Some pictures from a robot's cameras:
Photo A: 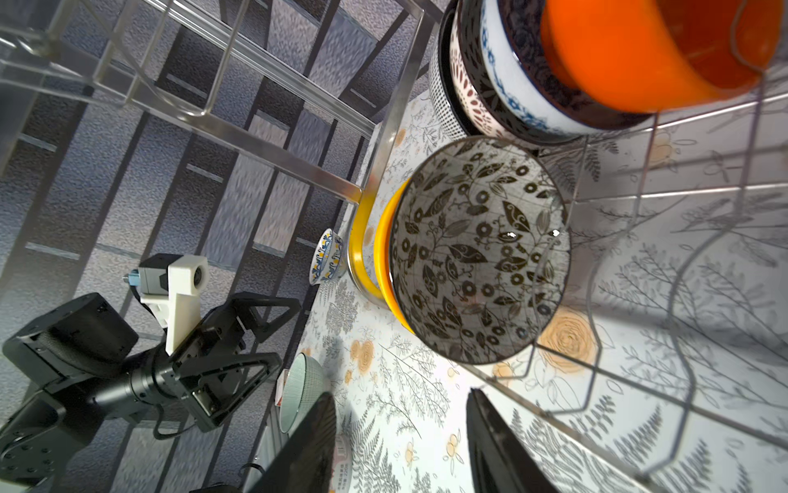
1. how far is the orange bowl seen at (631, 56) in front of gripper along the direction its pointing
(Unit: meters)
0.06 meters.
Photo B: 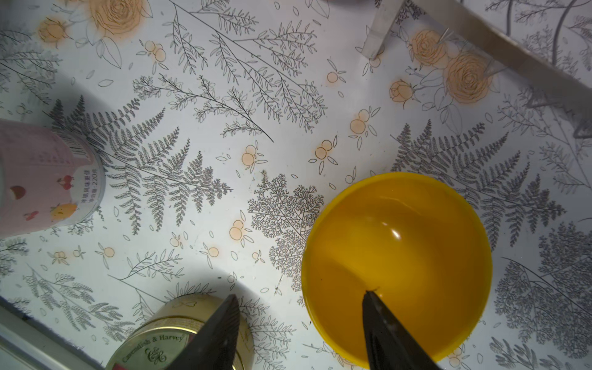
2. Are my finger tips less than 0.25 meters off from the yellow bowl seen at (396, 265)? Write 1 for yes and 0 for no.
1
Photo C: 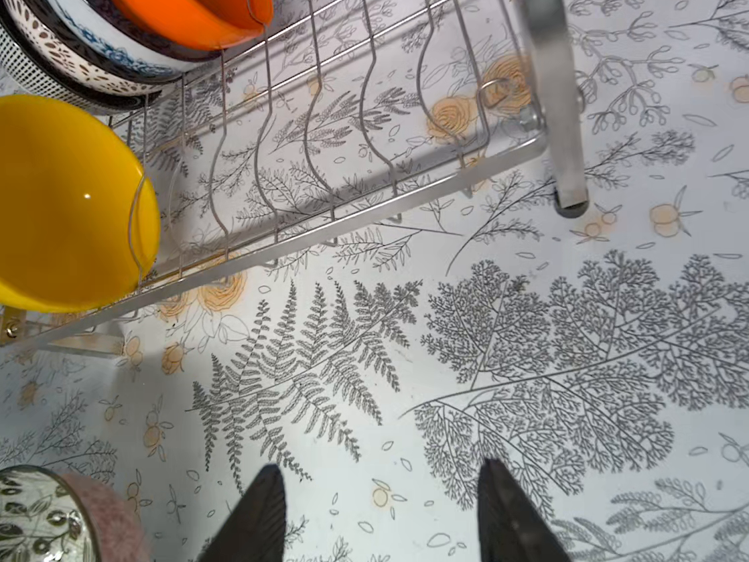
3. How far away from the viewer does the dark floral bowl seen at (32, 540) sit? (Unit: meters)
0.23 meters.
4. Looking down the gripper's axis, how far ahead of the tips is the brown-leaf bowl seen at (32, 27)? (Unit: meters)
0.20 meters.
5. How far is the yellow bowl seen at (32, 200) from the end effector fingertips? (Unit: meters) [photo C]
0.25 meters.
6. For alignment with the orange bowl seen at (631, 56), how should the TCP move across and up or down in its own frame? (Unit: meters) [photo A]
0.09 meters right, then 0.10 meters up.
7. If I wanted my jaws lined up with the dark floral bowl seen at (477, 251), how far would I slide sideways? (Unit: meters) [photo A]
0.06 meters right.
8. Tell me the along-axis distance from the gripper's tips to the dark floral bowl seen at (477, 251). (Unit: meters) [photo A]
0.12 meters.
